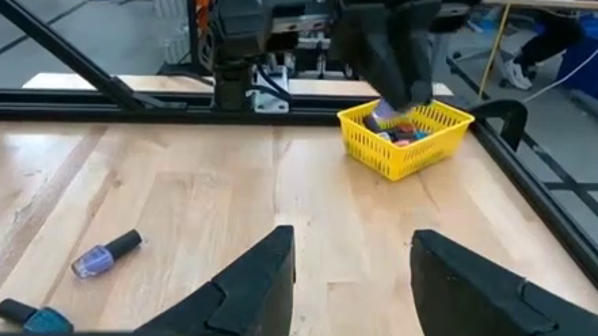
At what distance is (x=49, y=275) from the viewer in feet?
1.27

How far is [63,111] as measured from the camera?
2.065 ft

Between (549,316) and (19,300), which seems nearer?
(549,316)

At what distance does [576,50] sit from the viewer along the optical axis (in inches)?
120.94

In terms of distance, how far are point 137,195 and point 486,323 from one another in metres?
0.48

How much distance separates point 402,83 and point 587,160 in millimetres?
2508

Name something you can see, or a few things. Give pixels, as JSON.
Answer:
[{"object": "bin", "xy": [407, 137]}]

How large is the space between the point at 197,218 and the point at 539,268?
34.9 centimetres

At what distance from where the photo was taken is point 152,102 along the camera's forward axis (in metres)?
0.64

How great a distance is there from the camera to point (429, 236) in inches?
3.75

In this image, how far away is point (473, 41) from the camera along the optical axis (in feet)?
11.78

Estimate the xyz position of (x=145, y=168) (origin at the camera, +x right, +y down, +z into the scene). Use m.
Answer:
(-0.188, 0.001, 0.539)

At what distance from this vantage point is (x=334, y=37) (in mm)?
335

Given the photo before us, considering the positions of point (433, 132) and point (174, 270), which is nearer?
point (174, 270)

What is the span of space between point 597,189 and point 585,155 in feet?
1.19

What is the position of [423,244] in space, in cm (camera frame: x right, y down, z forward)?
(2.7, 1.6, 9.2)

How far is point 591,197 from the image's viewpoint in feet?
6.69

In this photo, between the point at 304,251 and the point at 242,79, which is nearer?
the point at 304,251
